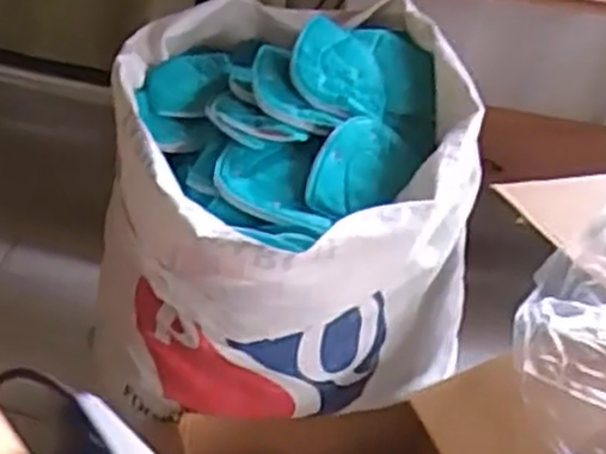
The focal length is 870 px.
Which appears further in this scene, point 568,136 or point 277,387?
point 568,136

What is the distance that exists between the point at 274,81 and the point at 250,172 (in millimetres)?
103

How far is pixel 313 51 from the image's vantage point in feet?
2.83

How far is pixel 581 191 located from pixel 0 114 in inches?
52.86

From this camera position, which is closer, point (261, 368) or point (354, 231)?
point (354, 231)

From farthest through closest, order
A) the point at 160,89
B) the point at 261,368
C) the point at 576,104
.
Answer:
the point at 576,104 → the point at 160,89 → the point at 261,368

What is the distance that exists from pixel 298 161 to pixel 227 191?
78 mm

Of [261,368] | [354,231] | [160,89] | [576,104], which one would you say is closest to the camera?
[354,231]

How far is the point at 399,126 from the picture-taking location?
869 millimetres

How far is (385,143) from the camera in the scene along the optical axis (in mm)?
849

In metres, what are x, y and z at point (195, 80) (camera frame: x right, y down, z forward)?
(-0.116, -0.159, 0.931)

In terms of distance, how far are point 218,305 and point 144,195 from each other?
0.389ft

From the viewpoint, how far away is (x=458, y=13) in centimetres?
151.0

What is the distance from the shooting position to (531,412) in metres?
0.72

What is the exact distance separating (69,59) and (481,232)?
37.75 inches

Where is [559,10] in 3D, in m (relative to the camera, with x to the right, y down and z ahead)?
(0.419, -0.362, 1.511)

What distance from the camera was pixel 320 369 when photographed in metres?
0.79

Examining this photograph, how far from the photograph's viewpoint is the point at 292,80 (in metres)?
0.85

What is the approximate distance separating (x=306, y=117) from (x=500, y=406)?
0.30m

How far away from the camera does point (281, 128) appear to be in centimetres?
81.4

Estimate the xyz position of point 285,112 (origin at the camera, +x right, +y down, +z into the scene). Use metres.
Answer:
(-0.017, -0.108, 0.826)

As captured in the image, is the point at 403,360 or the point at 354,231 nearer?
the point at 354,231

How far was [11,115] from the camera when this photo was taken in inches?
73.56
